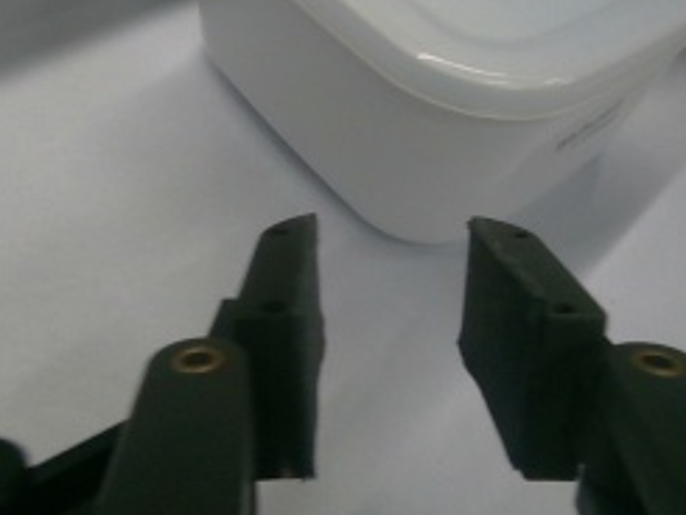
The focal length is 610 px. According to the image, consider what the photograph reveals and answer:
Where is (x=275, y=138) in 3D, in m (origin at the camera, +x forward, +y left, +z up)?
(0.185, 0.020, 0.036)

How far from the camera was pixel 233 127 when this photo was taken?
18.6cm

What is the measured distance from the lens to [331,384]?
14.3cm

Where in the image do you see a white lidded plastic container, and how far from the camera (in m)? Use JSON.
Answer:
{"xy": [460, 43], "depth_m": 0.126}

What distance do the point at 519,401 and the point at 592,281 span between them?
0.330ft

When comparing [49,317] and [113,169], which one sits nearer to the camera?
[49,317]

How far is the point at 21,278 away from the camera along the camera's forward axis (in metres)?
0.148

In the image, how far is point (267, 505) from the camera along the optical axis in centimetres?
12.6

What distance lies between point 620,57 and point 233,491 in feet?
0.403

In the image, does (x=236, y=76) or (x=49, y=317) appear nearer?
(x=49, y=317)

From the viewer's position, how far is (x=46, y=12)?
7.96 inches

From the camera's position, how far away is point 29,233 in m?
0.155

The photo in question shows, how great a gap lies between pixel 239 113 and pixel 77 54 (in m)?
0.055

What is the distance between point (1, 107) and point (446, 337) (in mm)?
142

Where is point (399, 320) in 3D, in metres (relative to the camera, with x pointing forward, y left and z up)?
(0.156, -0.014, -0.016)

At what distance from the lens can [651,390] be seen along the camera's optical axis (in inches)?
2.75

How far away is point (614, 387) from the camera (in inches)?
2.83

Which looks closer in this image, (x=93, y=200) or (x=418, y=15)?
(x=418, y=15)
